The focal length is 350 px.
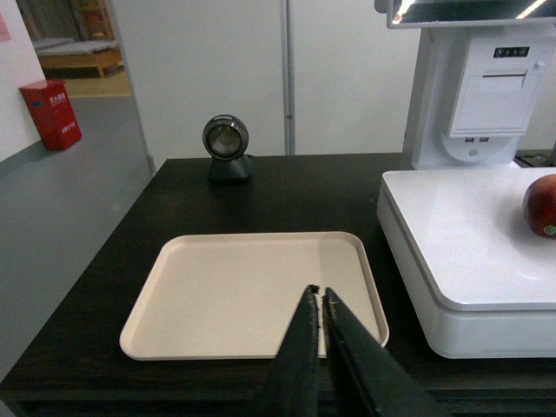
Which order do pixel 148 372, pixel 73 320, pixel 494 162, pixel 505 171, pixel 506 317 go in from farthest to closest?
pixel 494 162, pixel 505 171, pixel 73 320, pixel 148 372, pixel 506 317

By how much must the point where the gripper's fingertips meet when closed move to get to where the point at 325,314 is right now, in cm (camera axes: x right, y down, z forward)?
(0.1, 0.1, -1.5)

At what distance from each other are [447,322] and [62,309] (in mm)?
451

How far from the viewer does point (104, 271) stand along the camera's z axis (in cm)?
50.3

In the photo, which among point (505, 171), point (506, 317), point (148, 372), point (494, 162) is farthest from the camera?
point (494, 162)

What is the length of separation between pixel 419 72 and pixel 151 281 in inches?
21.14

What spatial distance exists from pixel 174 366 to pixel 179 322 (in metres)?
0.06

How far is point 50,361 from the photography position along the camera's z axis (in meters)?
0.38

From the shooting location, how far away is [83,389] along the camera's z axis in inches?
13.96

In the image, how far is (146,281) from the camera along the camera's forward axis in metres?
0.46

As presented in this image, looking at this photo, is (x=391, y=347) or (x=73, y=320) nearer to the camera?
(x=391, y=347)

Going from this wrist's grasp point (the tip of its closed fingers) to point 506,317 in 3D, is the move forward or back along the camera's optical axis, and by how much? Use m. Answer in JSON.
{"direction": "forward", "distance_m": 0.223}

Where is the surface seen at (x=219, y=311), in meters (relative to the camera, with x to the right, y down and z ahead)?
(-0.083, 0.118, 0.433)

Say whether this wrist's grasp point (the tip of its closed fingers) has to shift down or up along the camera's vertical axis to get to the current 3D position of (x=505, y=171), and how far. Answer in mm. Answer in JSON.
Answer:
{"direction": "up", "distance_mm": 92}

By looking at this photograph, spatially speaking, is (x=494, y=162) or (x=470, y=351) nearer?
(x=470, y=351)

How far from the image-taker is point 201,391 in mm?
353

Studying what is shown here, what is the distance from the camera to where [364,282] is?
0.46 m

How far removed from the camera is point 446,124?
558 millimetres

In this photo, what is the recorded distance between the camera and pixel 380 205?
54.2 cm

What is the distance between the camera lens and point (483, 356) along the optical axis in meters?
0.34

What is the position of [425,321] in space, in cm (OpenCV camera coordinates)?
(14.4, 11.0, 36.1)

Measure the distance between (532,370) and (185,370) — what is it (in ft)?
1.17

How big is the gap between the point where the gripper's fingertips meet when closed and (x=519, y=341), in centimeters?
33.2

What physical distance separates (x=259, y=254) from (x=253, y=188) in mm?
204

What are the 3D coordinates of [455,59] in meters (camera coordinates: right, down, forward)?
(0.249, -0.231, 0.513)

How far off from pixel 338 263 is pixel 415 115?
0.31m

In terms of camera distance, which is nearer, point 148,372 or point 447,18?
point 148,372
